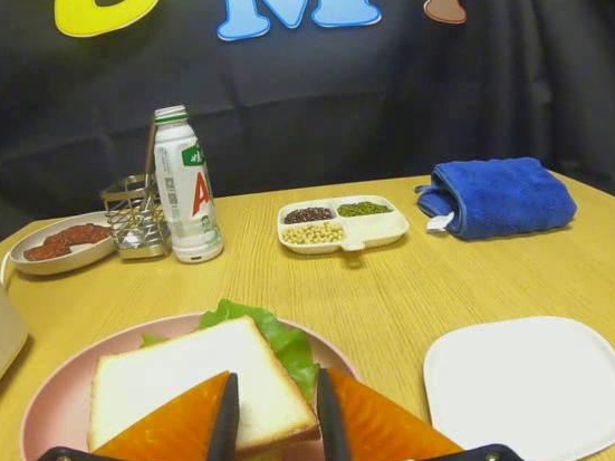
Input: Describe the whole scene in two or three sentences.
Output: A light wooden table holds a pink plate with sliced bread and lettuce, with a gripper's orange fingers reaching in from the bottom edge. Further back are a dish of reddish-brown food, a wire holder, a white and green bottle, a divided tray of beans and a folded blue towel. A dark cloth with colourful letters hangs behind the table.
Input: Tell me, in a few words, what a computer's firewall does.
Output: Filters network traffic to block unwanted connections
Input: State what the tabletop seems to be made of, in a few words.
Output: Light-coloured wood or wood laminate
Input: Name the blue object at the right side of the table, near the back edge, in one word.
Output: Towel
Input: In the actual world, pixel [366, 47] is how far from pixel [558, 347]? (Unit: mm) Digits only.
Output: 712
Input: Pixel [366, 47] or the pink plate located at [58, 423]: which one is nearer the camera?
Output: pink plate located at [58, 423]
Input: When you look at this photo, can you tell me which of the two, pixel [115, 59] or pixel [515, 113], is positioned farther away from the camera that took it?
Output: pixel [515, 113]
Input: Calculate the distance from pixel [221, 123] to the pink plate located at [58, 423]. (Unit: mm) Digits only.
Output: 681
